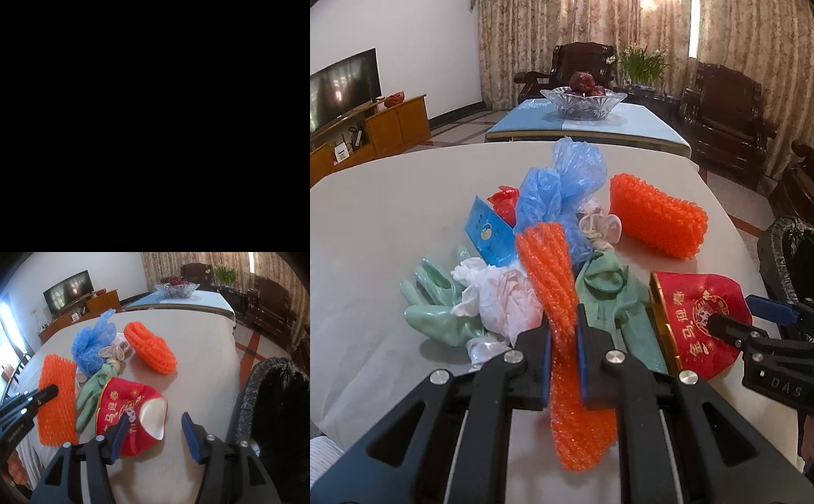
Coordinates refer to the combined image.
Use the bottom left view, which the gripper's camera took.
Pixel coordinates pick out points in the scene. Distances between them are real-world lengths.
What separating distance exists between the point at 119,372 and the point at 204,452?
18.9 centimetres

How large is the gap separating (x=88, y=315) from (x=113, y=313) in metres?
2.763

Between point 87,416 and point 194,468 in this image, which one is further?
point 87,416

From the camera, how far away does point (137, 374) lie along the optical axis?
0.656 feet

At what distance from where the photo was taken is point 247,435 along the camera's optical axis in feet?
0.270

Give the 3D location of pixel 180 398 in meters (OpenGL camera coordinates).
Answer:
(0.034, -0.020, -0.159)

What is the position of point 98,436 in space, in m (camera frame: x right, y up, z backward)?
(-0.041, -0.038, -0.072)

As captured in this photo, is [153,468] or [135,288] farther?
[135,288]

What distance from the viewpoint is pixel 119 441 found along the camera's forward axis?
0.263 feet

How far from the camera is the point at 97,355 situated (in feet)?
0.623

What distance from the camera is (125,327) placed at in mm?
186

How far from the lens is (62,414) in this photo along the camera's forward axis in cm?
12.6

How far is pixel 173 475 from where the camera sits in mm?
101

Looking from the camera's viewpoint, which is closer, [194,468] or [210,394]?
[194,468]

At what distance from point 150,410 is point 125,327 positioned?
0.149m

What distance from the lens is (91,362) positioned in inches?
7.27

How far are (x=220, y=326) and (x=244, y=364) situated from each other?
781mm

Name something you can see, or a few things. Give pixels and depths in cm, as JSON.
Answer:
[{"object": "red paper bag", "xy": [124, 407], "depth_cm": 13.1}]
